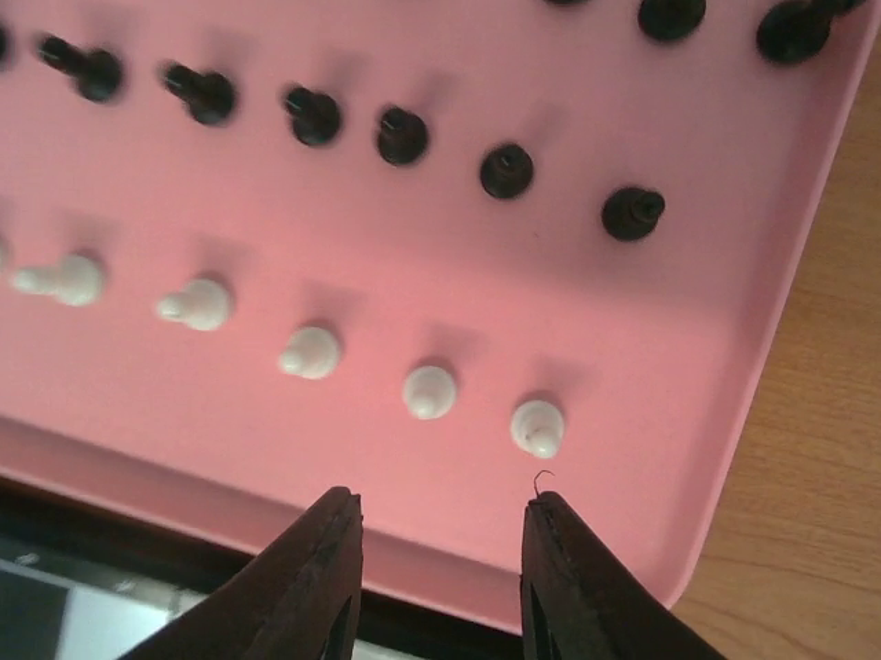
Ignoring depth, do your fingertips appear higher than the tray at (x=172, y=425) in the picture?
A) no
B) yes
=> A
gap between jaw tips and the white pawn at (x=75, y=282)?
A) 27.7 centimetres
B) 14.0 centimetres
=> B
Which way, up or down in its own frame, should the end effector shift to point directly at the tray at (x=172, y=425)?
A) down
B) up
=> A
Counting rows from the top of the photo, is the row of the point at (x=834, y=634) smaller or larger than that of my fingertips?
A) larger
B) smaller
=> A
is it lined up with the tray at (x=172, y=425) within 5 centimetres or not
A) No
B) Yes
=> A
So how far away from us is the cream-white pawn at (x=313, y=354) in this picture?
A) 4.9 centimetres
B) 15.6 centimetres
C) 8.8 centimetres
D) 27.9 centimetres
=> B
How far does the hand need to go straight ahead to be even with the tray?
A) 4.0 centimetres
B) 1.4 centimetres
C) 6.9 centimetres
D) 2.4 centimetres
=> C
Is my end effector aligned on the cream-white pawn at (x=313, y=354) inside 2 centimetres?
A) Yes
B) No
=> B
